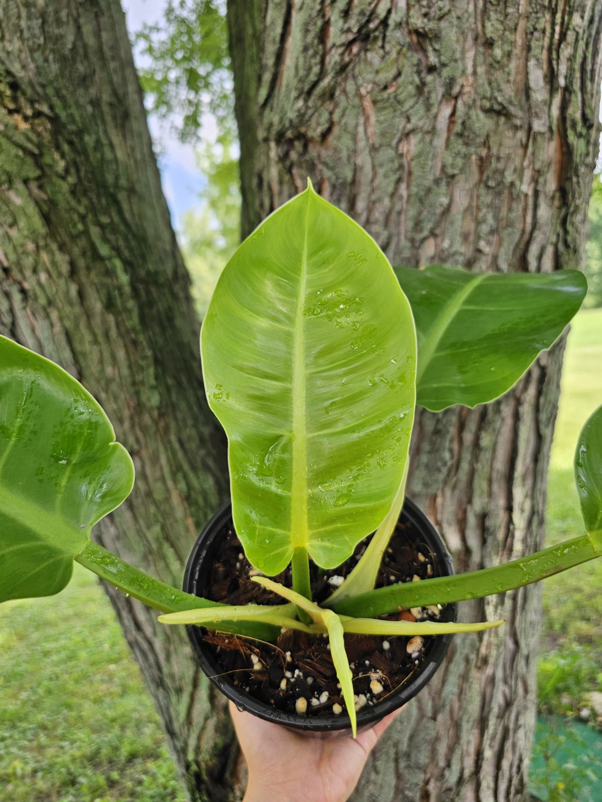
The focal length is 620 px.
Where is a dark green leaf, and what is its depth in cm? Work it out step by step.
Location: (483, 327)
Opposite edges: (419, 358), (586, 282)
Size in the image = √((586 − 419)² + (358 − 282)²) = 183 px
True size ≈ 13.1 cm
Distance from the camera = focal length × true size / size in the image = 620 × 13.1 / 183 = 44.4 cm
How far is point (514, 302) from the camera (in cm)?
44.0
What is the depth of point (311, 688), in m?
0.396
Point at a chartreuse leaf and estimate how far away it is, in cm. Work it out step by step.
Location: (311, 382)
Opposite edges: (304, 590), (307, 189)
Size in the image = √((307 − 304)² + (590 − 189)²) = 401 px
True size ≈ 19.1 cm
Distance from the camera = focal length × true size / size in the image = 620 × 19.1 / 401 = 29.5 cm
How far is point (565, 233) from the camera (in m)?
0.540
